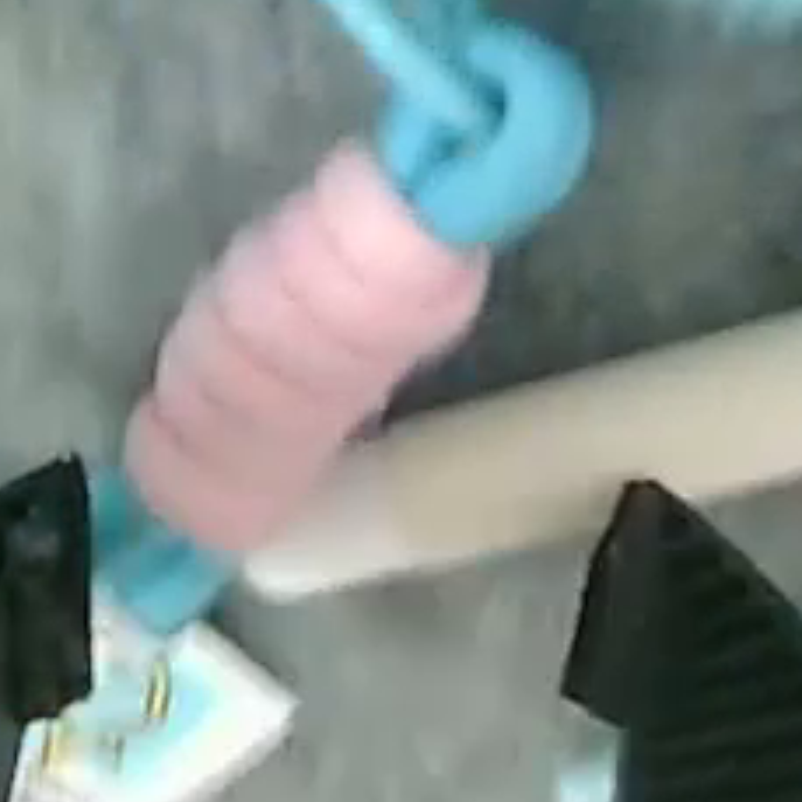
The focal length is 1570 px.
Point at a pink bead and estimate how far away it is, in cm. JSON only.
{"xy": [323, 306], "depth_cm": 11.6}
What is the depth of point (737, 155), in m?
0.119
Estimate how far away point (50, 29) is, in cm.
11.6
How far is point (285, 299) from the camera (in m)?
0.117
